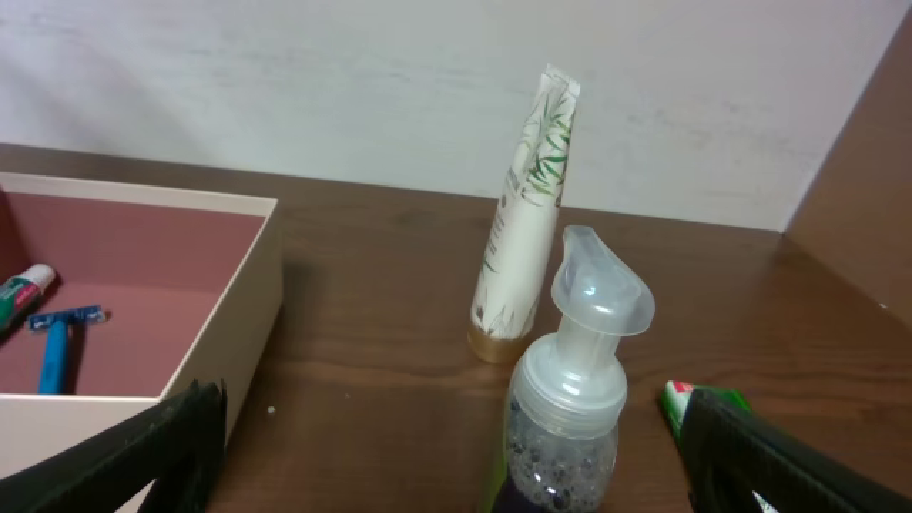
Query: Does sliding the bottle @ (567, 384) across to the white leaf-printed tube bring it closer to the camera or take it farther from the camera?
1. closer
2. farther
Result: 2. farther
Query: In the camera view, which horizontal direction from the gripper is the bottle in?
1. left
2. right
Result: 2. right
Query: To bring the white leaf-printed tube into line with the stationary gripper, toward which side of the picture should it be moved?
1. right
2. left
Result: 2. left
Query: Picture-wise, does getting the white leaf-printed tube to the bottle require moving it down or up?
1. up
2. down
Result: 2. down
